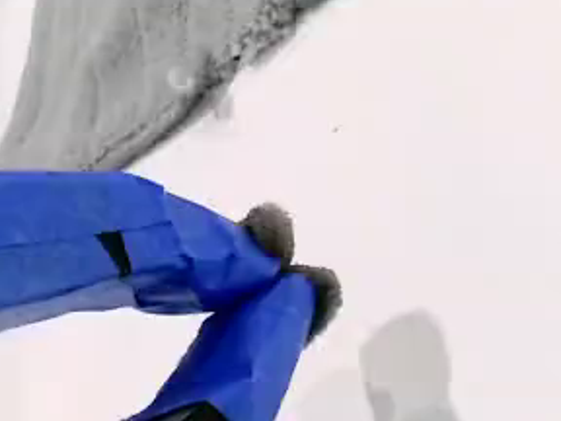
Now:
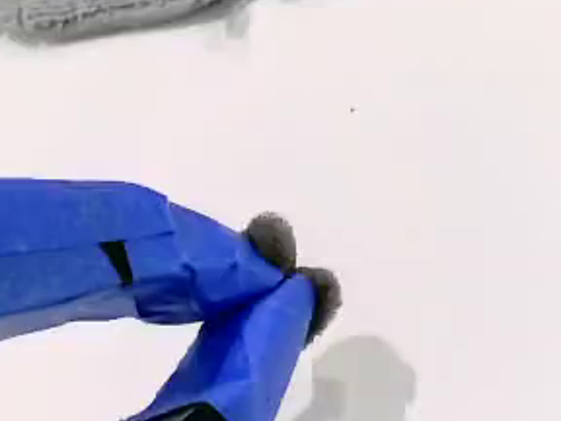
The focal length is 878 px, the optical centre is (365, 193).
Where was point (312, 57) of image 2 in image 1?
[290, 103]
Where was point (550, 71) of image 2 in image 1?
[492, 9]
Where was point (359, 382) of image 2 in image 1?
[409, 369]
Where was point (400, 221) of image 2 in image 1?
[403, 204]
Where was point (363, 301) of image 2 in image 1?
[391, 292]
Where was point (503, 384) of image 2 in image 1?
[538, 307]
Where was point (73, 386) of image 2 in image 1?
out of view
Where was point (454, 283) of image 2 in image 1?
[466, 235]
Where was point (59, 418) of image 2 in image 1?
out of view
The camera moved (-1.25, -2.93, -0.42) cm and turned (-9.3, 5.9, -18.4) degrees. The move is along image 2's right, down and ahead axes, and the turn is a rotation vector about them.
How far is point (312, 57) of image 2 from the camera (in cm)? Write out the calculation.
In image 1: (290, 103)
Lens distortion: small
With the camera's turn undone = (290, 103) rotated by (9.3, -5.9, 18.4) degrees = (253, -80)
Shift in y = -80 - 57 = -137 px
Pixels from centre = -80 - 193 = -273 px
Depth = (focal length × move down - pixels from centre × move ahead) / shift = (878 × (-2.93) - (-273) × (-0.42)) / (-137) = (-2572.54 - 114.66) / (-137) = -2687.2 / (-137) = 19.6 cm
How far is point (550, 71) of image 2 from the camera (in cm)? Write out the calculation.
In image 1: (492, 9)
Lens distortion: small
With the camera's turn undone = (492, 9) rotated by (9.3, -5.9, 18.4) degrees = (482, -103)
Shift in y = -103 - 71 = -174 px
Pixels from centre = -103 - 193 = -296 px
Depth = (focal length × move down - pixels from centre × move ahead) / shift = (878 × (-2.93) - (-296) × (-0.42)) / (-174) = (-2572.54 - 124.32) / (-174) = -2696.86 / (-174) = 15.5 cm
